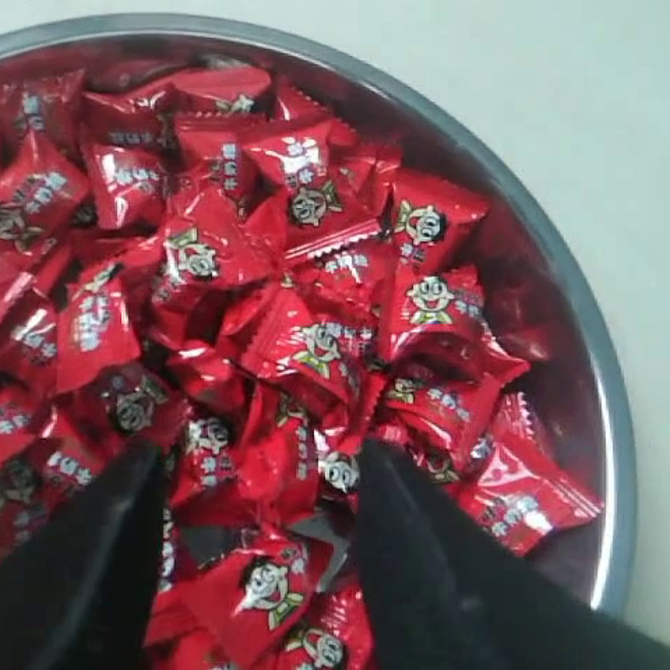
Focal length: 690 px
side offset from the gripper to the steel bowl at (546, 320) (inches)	3.3 right
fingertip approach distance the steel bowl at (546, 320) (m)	0.087
